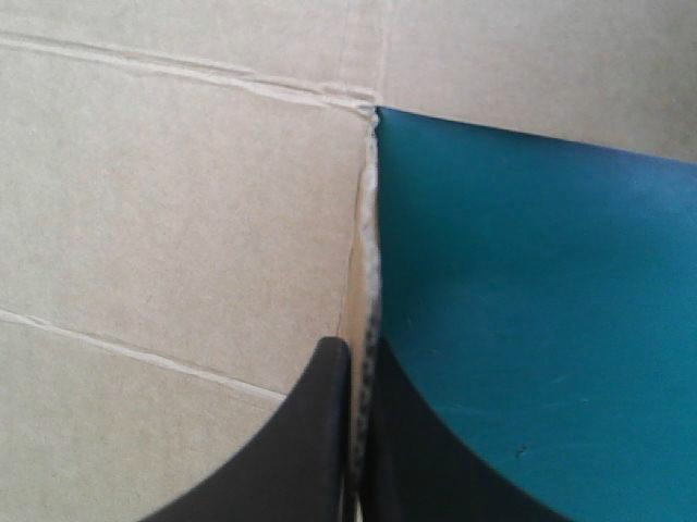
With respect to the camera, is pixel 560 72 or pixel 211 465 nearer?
pixel 560 72

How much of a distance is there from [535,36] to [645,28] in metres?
0.022

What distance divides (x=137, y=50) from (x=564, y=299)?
0.446ft

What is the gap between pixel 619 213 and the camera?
13.3 cm

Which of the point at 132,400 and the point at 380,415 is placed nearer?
the point at 380,415

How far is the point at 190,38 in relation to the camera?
0.147 m

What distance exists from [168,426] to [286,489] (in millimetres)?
152

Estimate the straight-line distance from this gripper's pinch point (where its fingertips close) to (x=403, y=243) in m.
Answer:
0.044

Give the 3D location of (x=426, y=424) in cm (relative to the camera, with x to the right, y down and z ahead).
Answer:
(1.2, 2.9, 8.4)

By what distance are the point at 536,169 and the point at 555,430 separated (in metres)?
0.078

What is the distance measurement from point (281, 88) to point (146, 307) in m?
0.090

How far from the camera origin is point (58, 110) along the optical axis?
0.166 m

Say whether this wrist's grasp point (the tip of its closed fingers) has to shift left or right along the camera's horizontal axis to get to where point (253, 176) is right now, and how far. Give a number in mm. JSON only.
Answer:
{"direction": "left", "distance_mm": 29}

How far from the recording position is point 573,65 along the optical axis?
0.123 meters

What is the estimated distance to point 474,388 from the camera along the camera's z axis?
0.528 ft

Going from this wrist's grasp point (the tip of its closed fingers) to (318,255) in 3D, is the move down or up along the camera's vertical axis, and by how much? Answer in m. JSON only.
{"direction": "up", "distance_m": 0.026}

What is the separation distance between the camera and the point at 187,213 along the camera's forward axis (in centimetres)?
16.7

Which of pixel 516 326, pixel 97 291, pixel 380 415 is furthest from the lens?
pixel 97 291

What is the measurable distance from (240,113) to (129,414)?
0.411 feet

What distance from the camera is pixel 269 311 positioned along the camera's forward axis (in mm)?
171

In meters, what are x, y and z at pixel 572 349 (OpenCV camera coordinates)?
(0.062, 0.031, 0.148)

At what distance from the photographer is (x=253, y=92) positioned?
0.485 feet

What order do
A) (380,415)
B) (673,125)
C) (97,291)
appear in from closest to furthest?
(380,415)
(673,125)
(97,291)

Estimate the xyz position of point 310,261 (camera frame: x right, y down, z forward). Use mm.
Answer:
(-11, 8, 161)

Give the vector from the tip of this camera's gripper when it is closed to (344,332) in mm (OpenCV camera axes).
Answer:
(-2, -3, 40)

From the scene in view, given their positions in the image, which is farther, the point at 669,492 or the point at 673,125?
the point at 669,492

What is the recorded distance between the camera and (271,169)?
0.507ft
